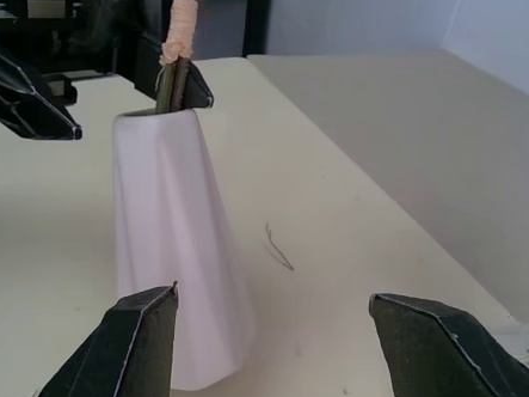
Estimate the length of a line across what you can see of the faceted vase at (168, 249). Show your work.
Actual size ≈ 5.6 cm
Edge pixels: (116, 263), (228, 234)
Apparent size = √((228 - 116)² + (263 - 234)²) = 116 px
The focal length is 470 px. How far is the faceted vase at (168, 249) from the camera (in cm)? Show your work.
Depth = focal length × actual size / apparent size = 470 × 5.6 / 116 = 22.7 cm
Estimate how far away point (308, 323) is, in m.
0.34
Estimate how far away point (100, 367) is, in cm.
6.7
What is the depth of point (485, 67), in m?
0.73
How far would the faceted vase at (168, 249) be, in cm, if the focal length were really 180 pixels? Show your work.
Depth = focal length × actual size / apparent size = 180 × 5.6 / 116 = 8.7 cm
